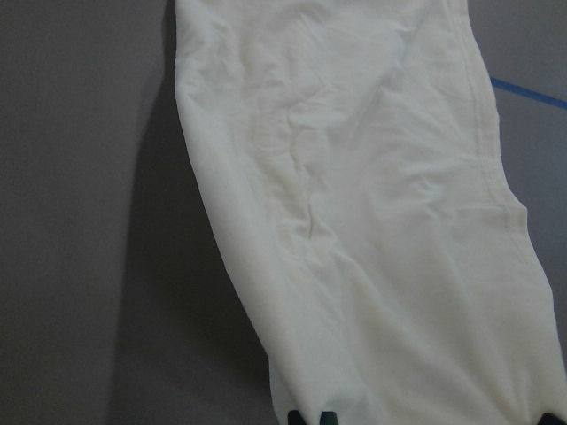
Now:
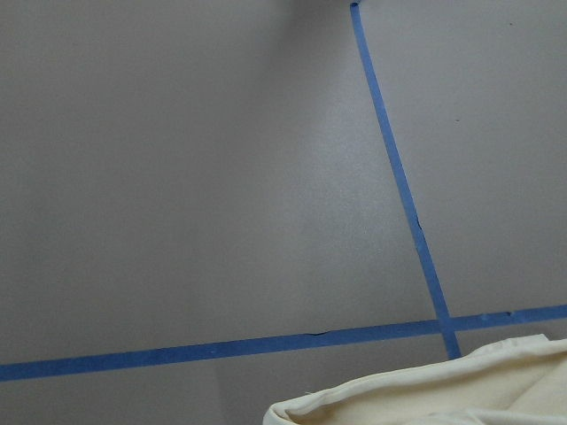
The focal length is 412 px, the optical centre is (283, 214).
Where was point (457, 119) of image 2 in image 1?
out of view
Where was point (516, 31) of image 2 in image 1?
out of view
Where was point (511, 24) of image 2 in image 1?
out of view
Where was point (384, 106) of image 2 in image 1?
out of view
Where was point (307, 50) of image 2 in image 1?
out of view
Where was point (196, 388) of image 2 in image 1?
out of view
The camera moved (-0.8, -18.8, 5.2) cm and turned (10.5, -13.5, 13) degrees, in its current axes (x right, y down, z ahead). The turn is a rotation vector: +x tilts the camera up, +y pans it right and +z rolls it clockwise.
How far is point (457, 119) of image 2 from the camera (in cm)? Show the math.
Same point in image 1: out of view, so can't triangulate
Estimated depth ≈ 39.3 cm
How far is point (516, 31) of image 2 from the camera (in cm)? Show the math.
Same point in image 1: out of view, so can't triangulate
Estimated depth ≈ 46.1 cm
